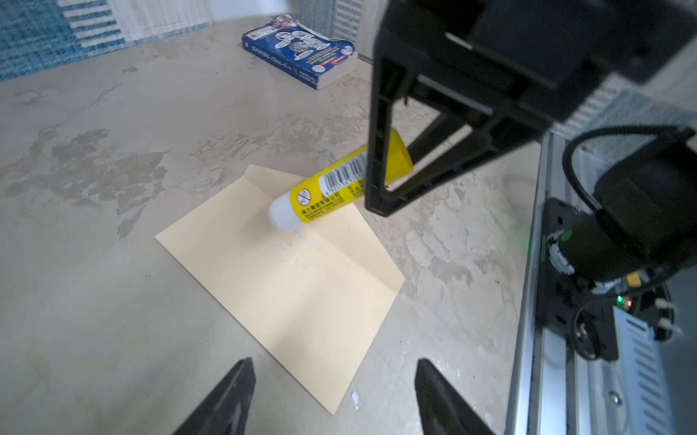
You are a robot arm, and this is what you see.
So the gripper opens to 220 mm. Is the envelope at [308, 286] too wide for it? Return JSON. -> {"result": false}
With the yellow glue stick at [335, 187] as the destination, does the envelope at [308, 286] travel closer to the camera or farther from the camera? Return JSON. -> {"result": "closer"}
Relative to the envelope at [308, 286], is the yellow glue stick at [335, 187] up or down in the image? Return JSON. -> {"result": "up"}
